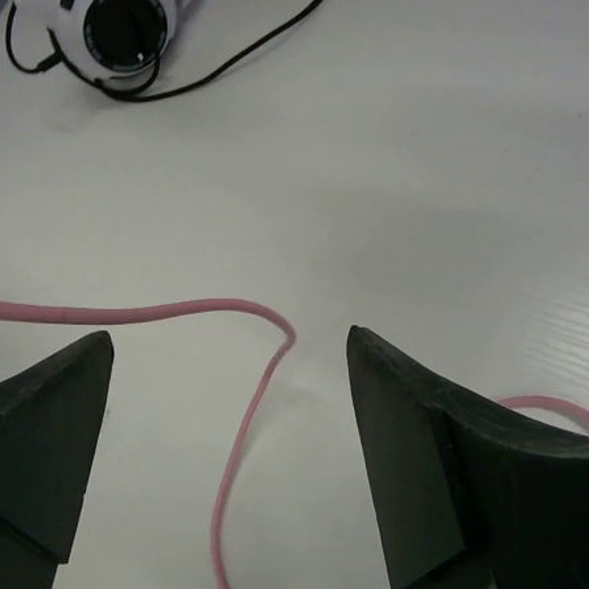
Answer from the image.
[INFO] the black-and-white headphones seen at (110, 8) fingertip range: 13 in
